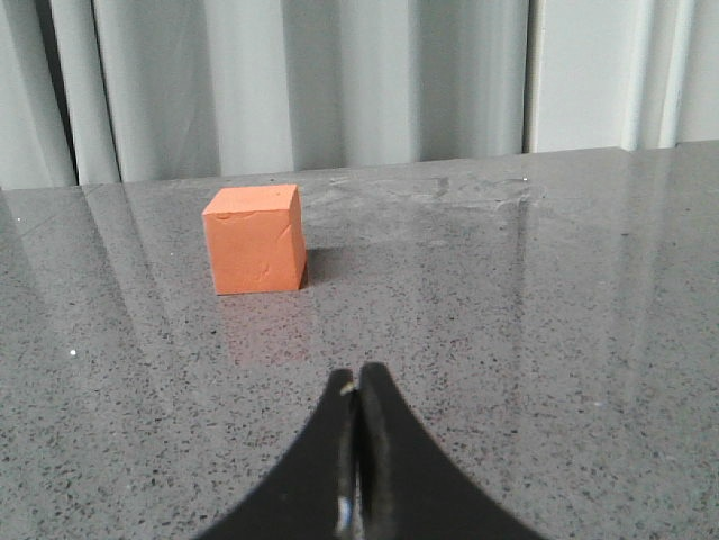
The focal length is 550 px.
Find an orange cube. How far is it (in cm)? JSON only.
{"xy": [253, 224], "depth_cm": 37.7}
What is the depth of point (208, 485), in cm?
22.9
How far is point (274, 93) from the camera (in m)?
0.701
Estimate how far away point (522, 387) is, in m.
0.275
